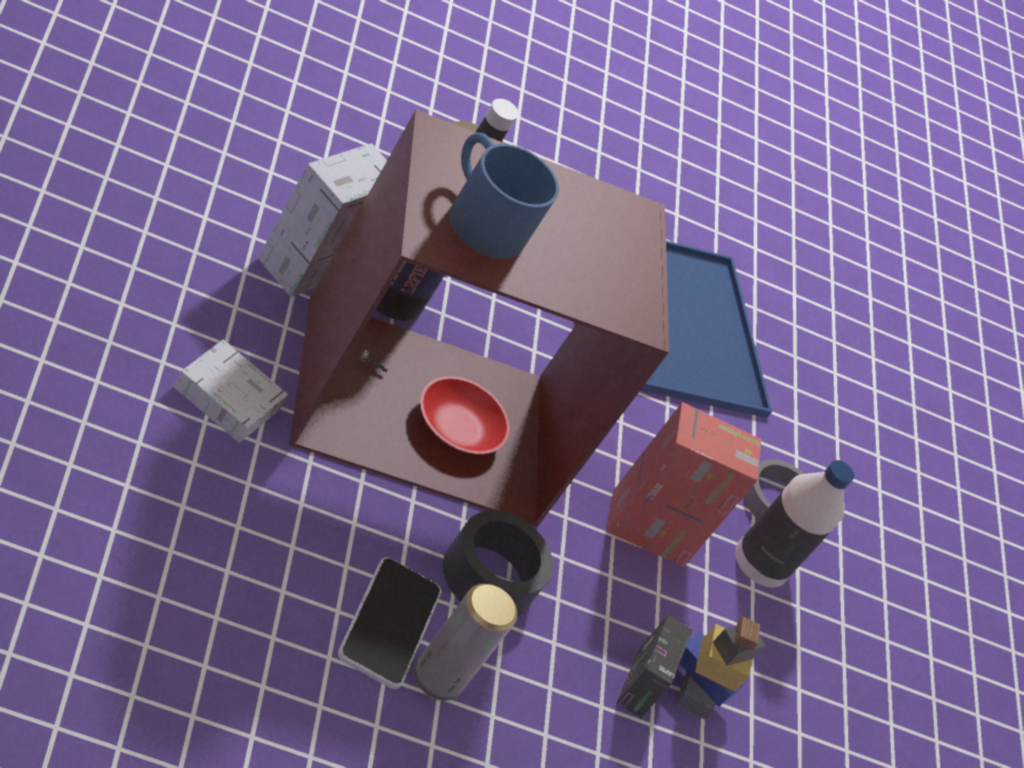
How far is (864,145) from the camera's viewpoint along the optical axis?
3083 mm

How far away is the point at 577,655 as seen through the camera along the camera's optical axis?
2.21 meters

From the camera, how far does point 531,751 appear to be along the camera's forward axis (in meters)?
2.10

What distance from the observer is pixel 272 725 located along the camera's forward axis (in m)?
1.99

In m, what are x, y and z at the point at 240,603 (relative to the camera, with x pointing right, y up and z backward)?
(-0.262, -0.212, -2.064)

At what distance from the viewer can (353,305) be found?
7.061 ft

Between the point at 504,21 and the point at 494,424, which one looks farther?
the point at 504,21

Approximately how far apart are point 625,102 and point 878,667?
2.919ft

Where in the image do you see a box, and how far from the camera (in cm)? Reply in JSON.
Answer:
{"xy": [230, 390], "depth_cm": 219.9}

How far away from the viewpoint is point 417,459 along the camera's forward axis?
2.28m

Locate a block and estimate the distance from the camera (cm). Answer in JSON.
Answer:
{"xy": [734, 649], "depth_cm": 217.5}

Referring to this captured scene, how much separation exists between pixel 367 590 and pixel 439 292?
467 mm

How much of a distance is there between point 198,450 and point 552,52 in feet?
3.16

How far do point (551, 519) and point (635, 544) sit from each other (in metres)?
0.10

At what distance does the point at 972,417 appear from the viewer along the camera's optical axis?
109.32 inches

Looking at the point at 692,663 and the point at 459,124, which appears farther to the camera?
the point at 459,124

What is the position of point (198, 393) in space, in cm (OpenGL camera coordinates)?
(-32.0, -1.0, -219.0)

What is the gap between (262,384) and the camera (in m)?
2.22

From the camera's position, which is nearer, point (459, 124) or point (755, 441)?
point (755, 441)
